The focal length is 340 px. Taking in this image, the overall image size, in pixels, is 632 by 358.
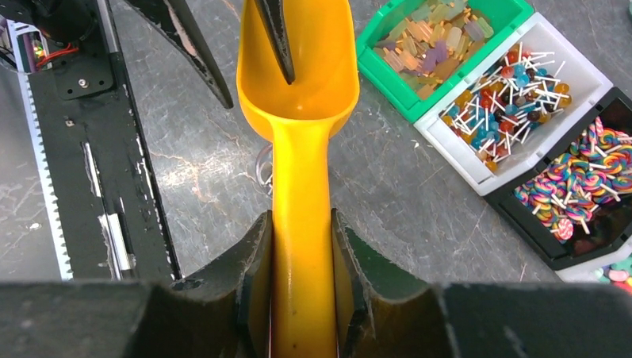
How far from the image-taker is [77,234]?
15.88 inches

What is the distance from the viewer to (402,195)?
1.438ft

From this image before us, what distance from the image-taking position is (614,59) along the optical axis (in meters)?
0.484

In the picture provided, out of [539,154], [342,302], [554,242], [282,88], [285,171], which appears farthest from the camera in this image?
[554,242]

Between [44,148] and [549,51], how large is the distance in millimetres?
624

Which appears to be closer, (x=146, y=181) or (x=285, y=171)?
(x=285, y=171)

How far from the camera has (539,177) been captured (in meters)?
0.421

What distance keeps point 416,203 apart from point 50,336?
43.5 centimetres

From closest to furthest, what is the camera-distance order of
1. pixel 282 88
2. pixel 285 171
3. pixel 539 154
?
pixel 285 171 → pixel 282 88 → pixel 539 154

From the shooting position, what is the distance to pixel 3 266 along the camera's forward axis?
394 millimetres

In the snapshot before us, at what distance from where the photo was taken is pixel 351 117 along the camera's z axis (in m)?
0.450

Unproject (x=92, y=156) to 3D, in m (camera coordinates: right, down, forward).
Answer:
(-0.279, -0.028, 0.418)

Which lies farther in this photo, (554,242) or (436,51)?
(436,51)

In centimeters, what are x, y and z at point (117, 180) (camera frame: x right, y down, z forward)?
(-24.6, 0.2, 41.8)

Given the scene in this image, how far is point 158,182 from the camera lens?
42.2 cm

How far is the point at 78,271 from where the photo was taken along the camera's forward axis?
397 millimetres

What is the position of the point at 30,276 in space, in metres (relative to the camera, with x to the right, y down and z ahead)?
(-0.338, 0.116, 0.394)

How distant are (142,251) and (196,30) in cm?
33.6

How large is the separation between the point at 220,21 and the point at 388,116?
258mm

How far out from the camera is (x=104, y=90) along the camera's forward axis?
424mm

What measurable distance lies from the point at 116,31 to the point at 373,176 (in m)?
0.390

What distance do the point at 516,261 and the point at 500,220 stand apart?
54mm

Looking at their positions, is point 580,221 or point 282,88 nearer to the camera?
point 282,88
